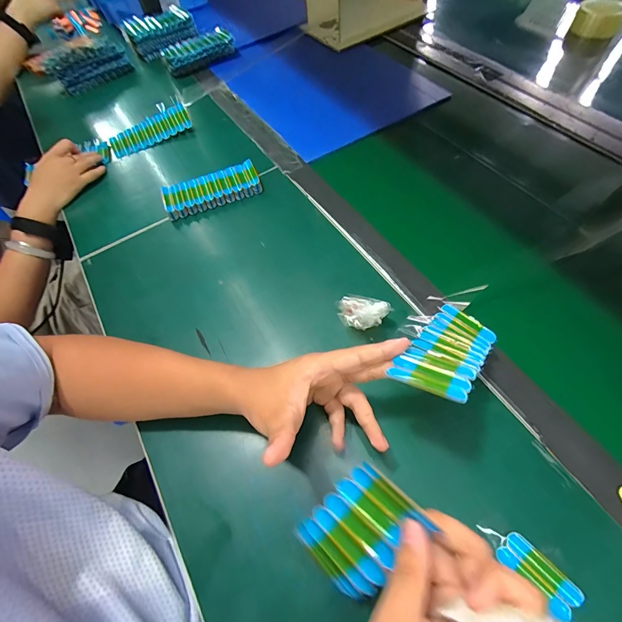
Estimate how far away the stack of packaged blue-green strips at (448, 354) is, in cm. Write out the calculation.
Opposite edges: (461, 310), (422, 390)
True span ≈ 8.3 cm
Span in pixels = √((461 - 422)² + (390 - 310)²) = 89 px
Focal length ≈ 340 px
Distance from the camera = focal length × true span / span in pixels = 340 × 8.3 / 89 = 31.7 cm
